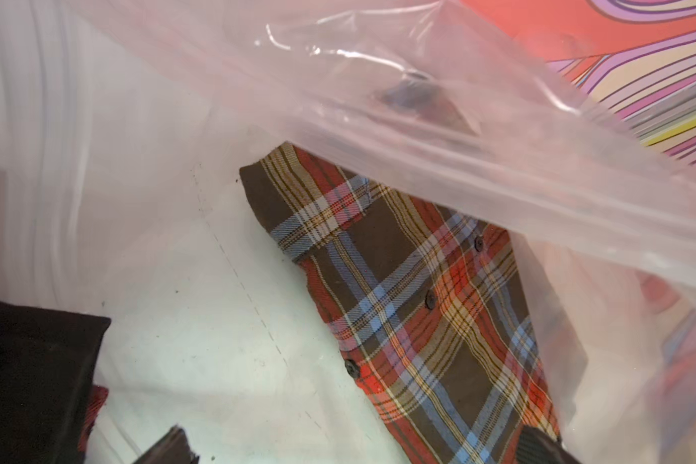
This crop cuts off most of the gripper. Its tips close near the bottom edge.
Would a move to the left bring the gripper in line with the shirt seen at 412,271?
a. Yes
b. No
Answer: b.
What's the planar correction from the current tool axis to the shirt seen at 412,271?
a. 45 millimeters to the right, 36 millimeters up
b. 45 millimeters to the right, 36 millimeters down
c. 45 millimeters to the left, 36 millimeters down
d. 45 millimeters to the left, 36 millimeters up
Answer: b.
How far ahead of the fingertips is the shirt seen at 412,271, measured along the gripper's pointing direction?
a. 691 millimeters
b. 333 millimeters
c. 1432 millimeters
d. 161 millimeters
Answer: d.
